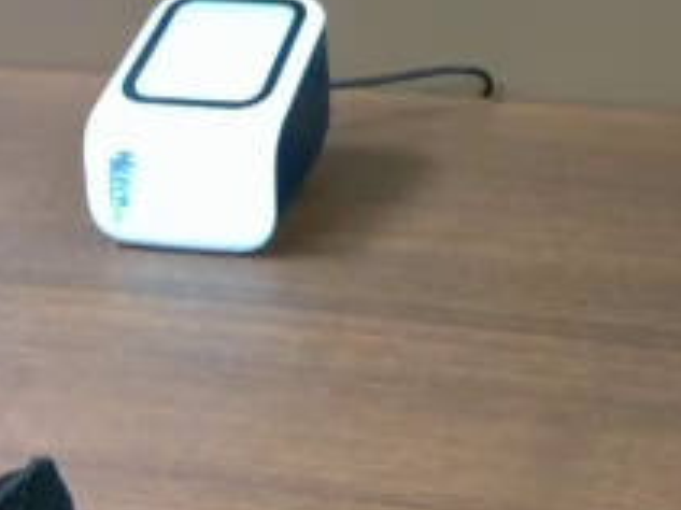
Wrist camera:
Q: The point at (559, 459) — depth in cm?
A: ~36.6 centimeters
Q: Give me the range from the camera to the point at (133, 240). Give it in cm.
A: ~51.2 centimeters
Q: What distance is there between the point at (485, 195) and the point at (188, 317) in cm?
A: ~15.8 centimeters
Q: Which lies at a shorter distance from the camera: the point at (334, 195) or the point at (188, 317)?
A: The point at (188, 317)
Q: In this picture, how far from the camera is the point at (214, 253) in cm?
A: ~50.6 centimeters
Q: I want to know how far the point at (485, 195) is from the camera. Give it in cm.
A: ~52.8 centimeters
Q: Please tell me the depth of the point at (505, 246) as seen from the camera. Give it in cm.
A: ~48.7 centimeters
